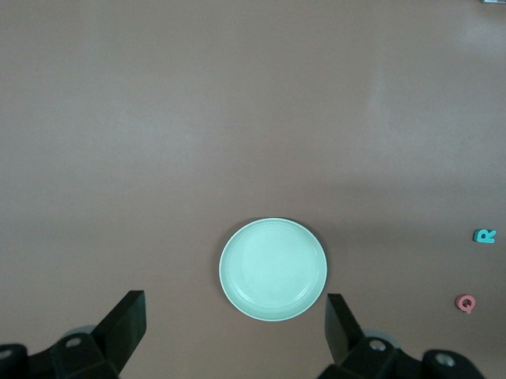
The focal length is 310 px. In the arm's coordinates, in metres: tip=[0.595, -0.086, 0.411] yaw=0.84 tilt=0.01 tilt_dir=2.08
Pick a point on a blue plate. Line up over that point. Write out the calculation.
Blue plate: at (273, 264)
Going straight down, the gripper lands at: (249, 208)
Gap right in the image ≈ 0.043 m
Gap up in the image ≈ -0.108 m
Image right, in the arm's axes = (cos(yaw), sin(yaw)) = (cos(0.84), sin(0.84)) = (0.667, 0.745)
Image up, in the arm's axes = (-sin(yaw), cos(yaw)) = (-0.745, 0.667)
Move = gap right × image right + gap up × image up = 0.043 × (0.667, 0.745) + (-0.108) × (-0.745, 0.667) = (0.109, -0.040) m
Target = tip + move = (0.595, -0.086) + (0.109, -0.040) = (0.704, -0.126) m
Distance to move = √(0.109² + (-0.040)²) = 0.116 m
Lined up already (within 0.02 m)? 0.116 ≥ 0.02, so no
